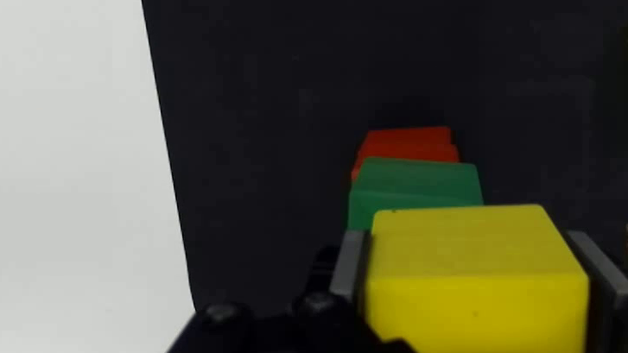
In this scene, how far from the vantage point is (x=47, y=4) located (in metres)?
0.411

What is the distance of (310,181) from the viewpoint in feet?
1.349

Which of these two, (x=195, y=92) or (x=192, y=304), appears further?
(x=192, y=304)

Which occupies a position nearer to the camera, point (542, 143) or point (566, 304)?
point (566, 304)

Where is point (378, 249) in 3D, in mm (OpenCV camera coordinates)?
(17, 19, 160)

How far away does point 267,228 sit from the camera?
43.0 cm

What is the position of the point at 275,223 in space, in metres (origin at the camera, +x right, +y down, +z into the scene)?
(-0.026, 0.032, 0.428)

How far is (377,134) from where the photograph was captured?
0.383 meters

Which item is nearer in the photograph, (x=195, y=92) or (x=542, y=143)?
(x=542, y=143)

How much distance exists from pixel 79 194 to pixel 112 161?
3.9 centimetres

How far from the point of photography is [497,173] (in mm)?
384

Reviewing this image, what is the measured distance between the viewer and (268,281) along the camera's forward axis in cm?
44.5

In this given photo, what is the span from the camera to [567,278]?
13.7 cm

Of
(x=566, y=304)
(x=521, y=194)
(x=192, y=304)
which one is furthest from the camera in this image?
(x=192, y=304)

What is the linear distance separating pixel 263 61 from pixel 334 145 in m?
0.068

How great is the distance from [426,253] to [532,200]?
0.256 m

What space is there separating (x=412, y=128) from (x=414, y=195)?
0.507 feet

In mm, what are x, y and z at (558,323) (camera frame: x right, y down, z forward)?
(56, 34, 140)

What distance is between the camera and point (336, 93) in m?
0.388

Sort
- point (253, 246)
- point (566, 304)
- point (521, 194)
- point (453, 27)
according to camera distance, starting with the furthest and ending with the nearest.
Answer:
1. point (253, 246)
2. point (521, 194)
3. point (453, 27)
4. point (566, 304)

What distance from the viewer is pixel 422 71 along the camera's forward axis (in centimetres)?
37.3

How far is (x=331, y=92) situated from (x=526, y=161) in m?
0.126

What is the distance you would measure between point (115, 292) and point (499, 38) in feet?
1.066
